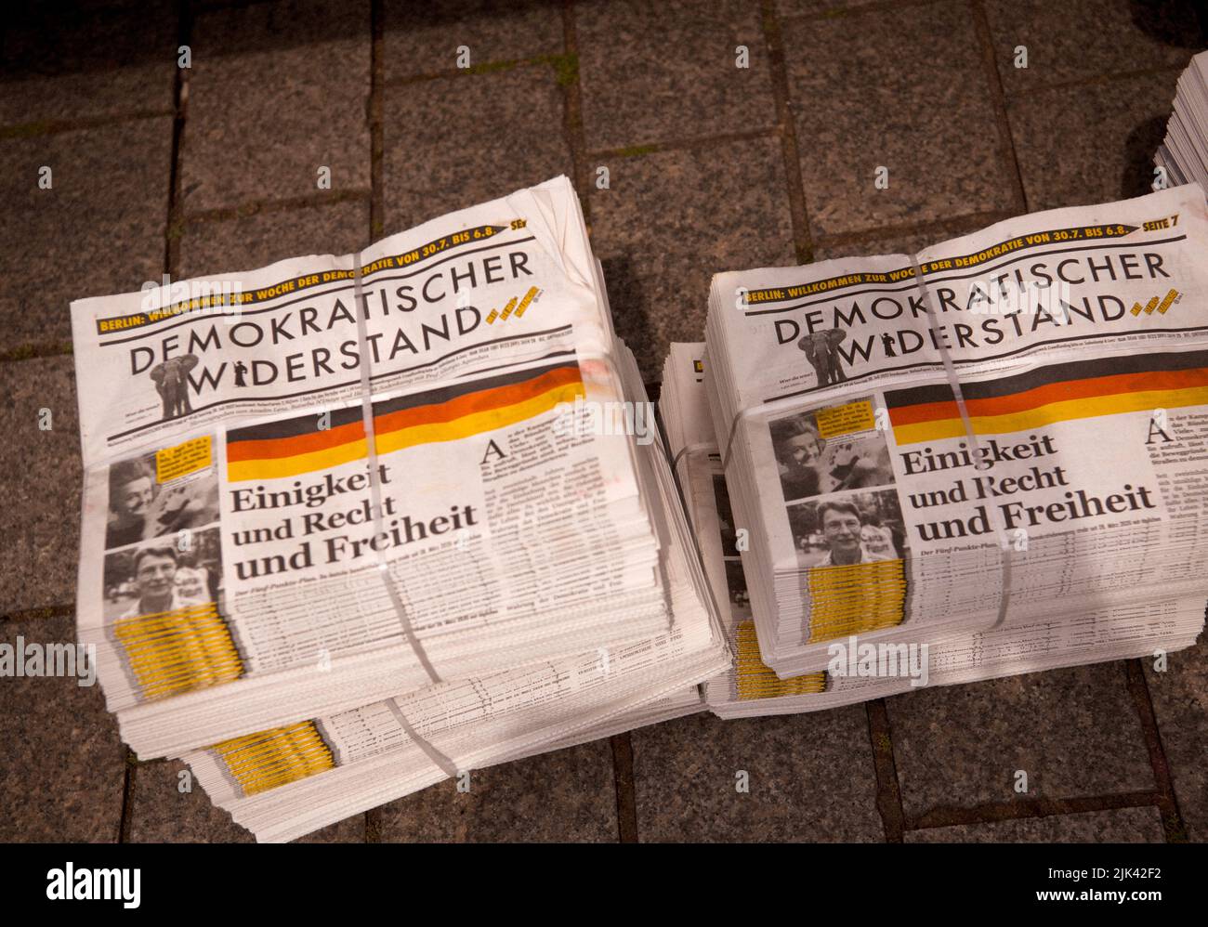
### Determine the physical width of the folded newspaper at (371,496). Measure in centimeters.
roughly 31.0cm

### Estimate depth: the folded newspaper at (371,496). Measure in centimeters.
roughly 74.3cm

